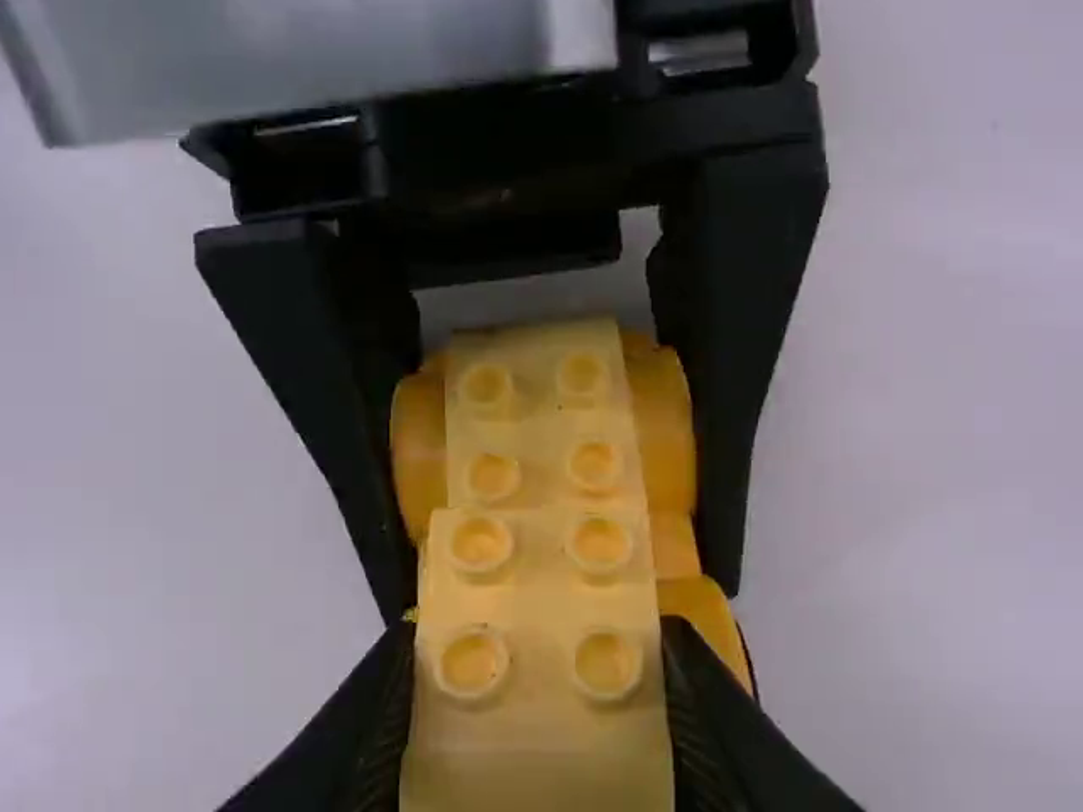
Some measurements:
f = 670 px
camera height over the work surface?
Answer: Approximately 0.143 m
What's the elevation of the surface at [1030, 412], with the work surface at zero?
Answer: Approximately 0.000 m
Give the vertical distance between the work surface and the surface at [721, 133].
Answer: Approximately 0.075 m
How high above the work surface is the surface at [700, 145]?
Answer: Approximately 0.074 m
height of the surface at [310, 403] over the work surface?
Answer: Approximately 0.051 m
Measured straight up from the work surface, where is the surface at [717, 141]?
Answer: Approximately 0.075 m
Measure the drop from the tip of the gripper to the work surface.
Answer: Approximately 0.043 m
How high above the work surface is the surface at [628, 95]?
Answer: Approximately 0.078 m
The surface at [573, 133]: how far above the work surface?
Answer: Approximately 0.076 m
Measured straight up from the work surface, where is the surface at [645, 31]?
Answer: Approximately 0.080 m
